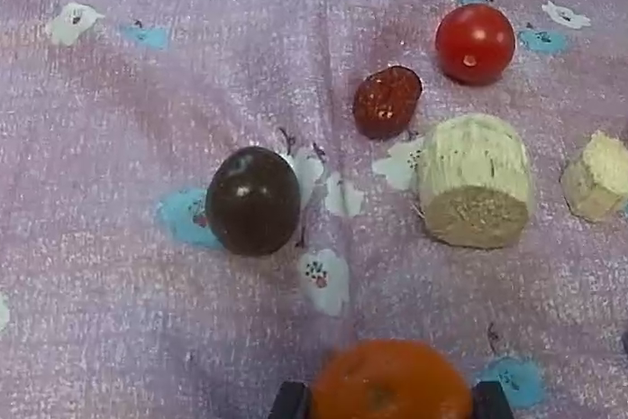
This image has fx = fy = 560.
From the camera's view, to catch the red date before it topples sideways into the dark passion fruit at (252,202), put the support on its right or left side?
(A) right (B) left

B

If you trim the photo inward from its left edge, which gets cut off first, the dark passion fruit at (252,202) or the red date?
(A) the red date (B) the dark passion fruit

B

